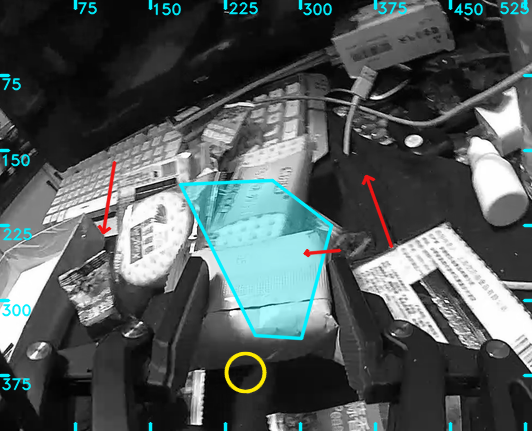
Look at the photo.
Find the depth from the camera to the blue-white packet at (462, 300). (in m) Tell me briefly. 0.11 metres or so.
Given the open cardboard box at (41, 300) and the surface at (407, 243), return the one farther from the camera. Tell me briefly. That's the open cardboard box at (41, 300).
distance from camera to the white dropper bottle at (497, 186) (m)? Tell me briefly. I'd say 0.13 metres.
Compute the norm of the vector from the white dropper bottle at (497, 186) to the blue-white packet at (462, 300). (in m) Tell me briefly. About 0.06 metres apart.
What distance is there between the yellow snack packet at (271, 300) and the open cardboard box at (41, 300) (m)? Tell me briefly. The distance is about 0.23 metres.
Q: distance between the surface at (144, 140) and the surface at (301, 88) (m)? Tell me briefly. It comes to 0.21 metres.
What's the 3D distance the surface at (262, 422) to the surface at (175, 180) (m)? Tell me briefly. Around 0.20 metres.
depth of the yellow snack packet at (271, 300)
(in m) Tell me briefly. Roughly 0.11 metres from the viewpoint.
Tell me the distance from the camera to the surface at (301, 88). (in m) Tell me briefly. Looks like 0.30 metres.
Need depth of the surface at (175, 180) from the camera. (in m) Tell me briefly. It's 0.28 metres away.
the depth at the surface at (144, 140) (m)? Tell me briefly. About 0.39 metres.
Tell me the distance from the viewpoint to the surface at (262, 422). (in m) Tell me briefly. It's roughly 0.13 metres from the lens.
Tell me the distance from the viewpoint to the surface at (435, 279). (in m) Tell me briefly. The surface at (435, 279) sits about 0.12 metres away.
